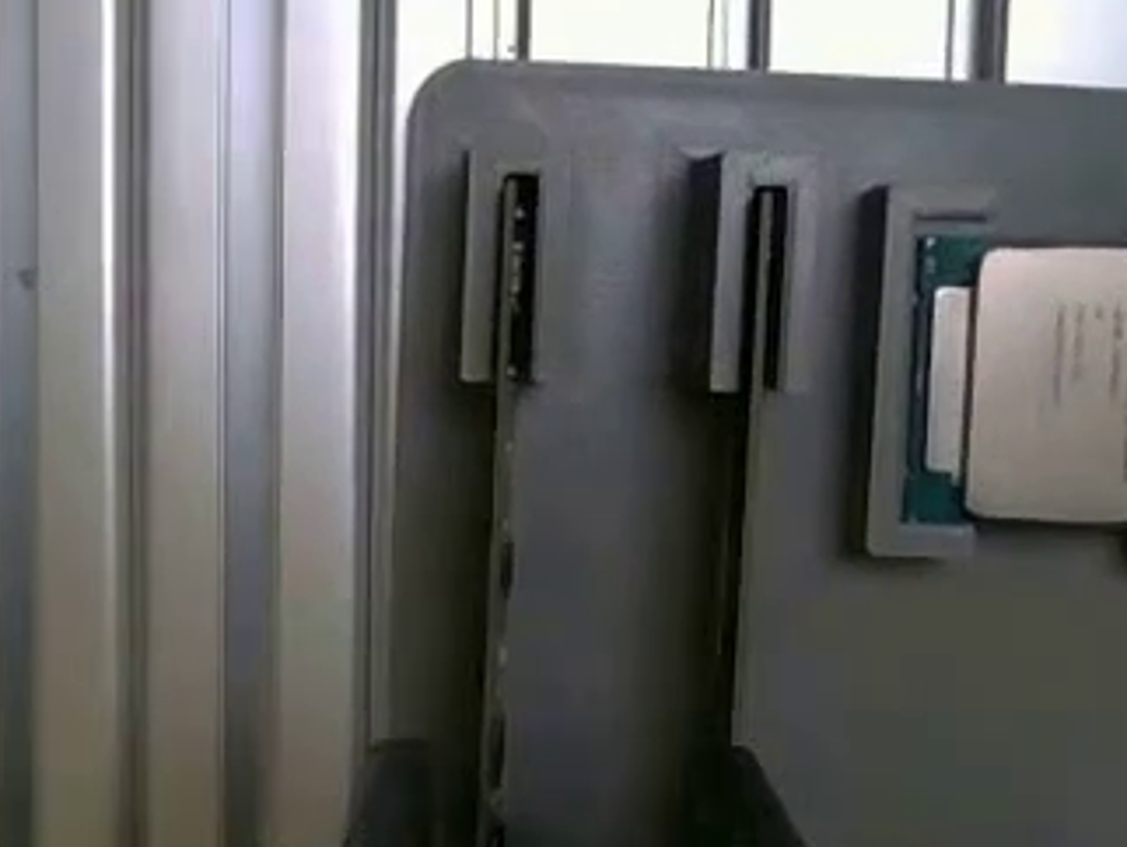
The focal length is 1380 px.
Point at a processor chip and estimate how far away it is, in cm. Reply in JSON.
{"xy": [1093, 383], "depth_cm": 20.9}
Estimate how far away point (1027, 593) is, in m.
0.226
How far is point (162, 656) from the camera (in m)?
0.231
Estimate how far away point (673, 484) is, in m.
0.224
